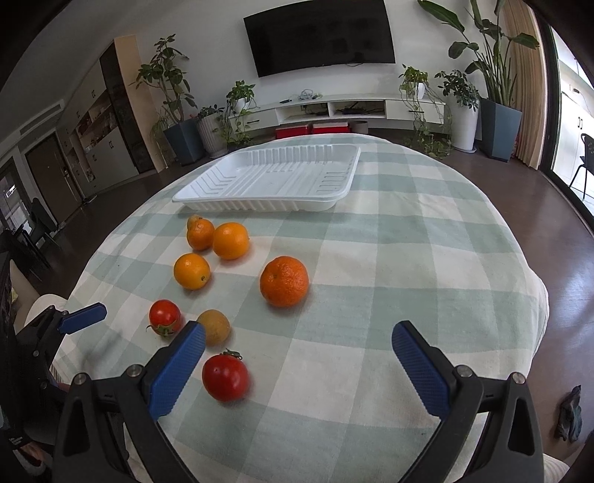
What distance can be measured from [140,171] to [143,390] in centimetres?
373.3

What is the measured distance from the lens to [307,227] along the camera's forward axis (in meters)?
0.264

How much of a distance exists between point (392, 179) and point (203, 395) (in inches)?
14.12

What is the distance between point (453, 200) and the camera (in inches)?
10.26

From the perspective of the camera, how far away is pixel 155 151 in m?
2.385

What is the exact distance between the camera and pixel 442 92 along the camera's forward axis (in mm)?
1283

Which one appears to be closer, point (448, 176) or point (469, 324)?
point (469, 324)

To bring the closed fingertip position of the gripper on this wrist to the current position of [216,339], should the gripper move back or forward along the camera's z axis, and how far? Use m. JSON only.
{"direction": "forward", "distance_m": 0.030}

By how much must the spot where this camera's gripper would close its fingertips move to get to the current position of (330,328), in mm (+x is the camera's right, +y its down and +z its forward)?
(23, 14, 31)

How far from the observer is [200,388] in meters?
0.138

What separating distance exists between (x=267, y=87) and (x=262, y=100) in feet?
0.485

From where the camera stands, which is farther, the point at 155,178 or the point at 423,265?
the point at 155,178

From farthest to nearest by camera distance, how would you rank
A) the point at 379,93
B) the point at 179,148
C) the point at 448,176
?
the point at 179,148 > the point at 379,93 > the point at 448,176

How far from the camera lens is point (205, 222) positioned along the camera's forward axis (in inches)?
10.38

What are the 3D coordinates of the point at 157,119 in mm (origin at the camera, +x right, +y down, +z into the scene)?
(-1881, -1858, 2189)

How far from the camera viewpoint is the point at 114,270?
0.941ft

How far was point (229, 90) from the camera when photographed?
185.5cm

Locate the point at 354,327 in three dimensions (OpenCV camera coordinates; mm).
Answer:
(41, 50, 157)

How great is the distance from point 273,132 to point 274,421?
2415 millimetres

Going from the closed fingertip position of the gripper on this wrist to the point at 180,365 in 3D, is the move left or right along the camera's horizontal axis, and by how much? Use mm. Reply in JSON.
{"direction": "left", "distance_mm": 49}

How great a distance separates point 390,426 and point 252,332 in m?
0.122

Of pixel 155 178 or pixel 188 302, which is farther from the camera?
pixel 155 178

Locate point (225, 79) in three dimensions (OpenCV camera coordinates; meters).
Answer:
(-0.763, -1.874, 1.760)

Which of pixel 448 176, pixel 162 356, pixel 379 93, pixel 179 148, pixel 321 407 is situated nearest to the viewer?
pixel 162 356

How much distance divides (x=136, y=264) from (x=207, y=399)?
256 millimetres

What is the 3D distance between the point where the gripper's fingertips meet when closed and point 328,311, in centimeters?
4.9

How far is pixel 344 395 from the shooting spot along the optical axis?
0.120 metres
